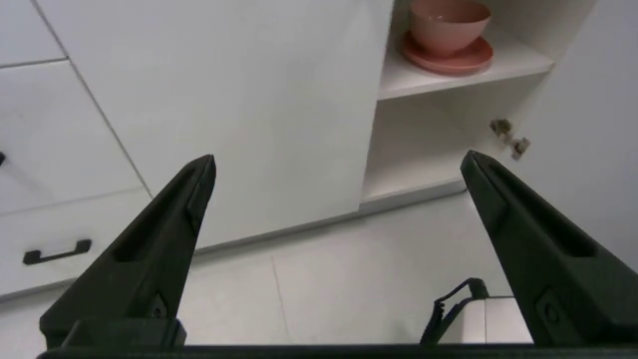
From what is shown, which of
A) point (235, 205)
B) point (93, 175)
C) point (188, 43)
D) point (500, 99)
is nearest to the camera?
point (188, 43)

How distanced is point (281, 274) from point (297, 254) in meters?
0.06

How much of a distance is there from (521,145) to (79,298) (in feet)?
2.72

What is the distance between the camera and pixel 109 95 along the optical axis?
39.5 centimetres

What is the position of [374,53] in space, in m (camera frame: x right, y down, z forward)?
(0.076, -0.188, 0.458)

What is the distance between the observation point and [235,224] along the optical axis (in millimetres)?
647

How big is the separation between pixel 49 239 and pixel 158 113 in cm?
32.7

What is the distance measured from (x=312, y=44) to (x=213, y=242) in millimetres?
441

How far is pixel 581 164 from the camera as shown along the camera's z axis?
2.042 feet

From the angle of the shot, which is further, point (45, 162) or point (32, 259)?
point (32, 259)

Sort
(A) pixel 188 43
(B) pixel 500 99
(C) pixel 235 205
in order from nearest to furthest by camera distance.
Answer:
(A) pixel 188 43, (C) pixel 235 205, (B) pixel 500 99

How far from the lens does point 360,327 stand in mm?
681

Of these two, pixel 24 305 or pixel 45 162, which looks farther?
pixel 24 305

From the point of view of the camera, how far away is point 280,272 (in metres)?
0.76

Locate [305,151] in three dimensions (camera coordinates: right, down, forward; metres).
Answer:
(-0.024, -0.060, 0.554)

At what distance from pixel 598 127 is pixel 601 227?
19.8 centimetres

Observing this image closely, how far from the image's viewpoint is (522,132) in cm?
71.3

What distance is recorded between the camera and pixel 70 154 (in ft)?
1.44

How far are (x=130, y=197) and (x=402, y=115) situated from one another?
0.71 metres

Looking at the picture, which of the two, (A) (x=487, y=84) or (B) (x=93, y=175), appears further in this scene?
(A) (x=487, y=84)

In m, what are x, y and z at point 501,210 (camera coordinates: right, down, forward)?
(0.058, 0.008, 0.104)

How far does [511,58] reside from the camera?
2.028 ft

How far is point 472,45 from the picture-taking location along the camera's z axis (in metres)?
0.61
